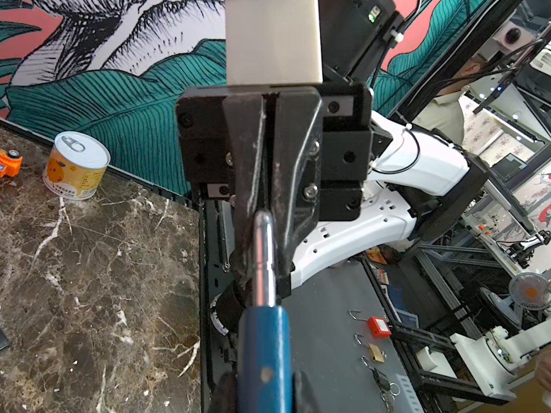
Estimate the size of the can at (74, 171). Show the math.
Physical size ≈ 9.5 cm
Edge pixels: (65, 198), (87, 135)
Size in the image = sqrt((87 - 65)^2 + (198 - 135)^2) = 67 px
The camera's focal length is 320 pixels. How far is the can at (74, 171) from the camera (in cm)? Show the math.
Distance from the camera = focal length * physical size / size in the image = 320 * 9.5 / 67 = 45.4 cm
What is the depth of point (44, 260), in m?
0.40
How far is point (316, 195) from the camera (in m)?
0.16
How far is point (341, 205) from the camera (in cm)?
18.0
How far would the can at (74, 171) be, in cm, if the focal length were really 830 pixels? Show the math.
Distance from the camera = focal length * physical size / size in the image = 830 * 9.5 / 67 = 117.7 cm
